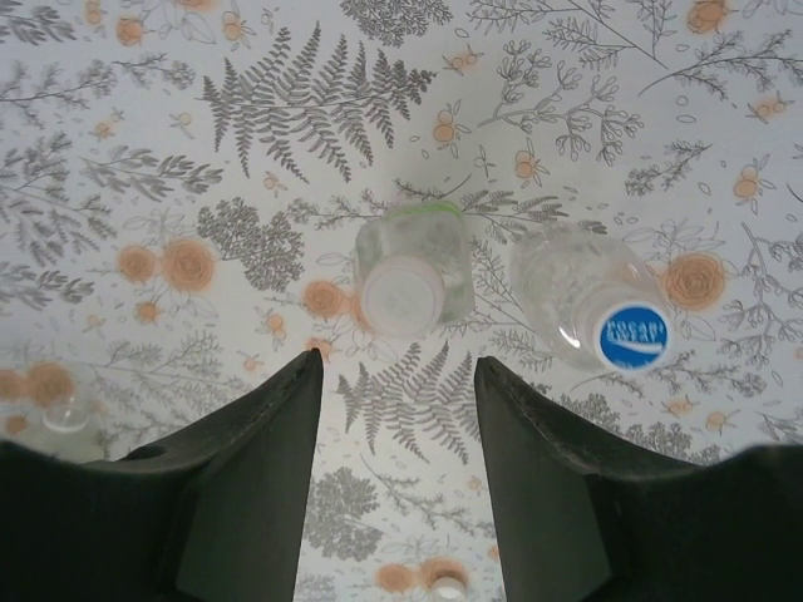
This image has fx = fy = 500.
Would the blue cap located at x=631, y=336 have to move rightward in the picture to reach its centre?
no
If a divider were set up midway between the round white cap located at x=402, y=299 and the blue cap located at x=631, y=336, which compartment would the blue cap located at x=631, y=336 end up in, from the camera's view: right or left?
right
